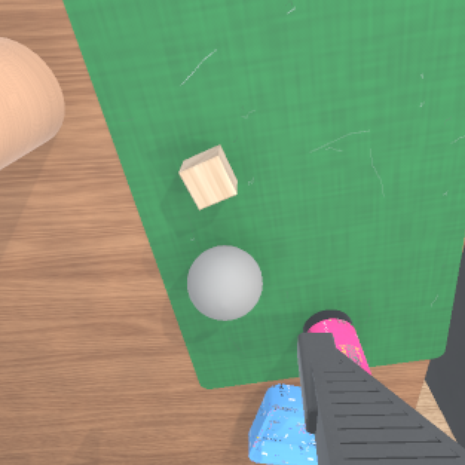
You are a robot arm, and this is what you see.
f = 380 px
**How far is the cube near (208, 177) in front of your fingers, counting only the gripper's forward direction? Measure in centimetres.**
19.3

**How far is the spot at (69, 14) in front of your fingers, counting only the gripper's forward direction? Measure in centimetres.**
22.3

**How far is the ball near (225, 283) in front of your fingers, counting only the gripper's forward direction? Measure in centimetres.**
16.6

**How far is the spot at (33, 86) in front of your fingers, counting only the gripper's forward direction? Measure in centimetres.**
18.6

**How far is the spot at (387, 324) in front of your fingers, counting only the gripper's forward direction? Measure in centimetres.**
23.4

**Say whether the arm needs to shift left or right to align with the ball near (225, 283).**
right

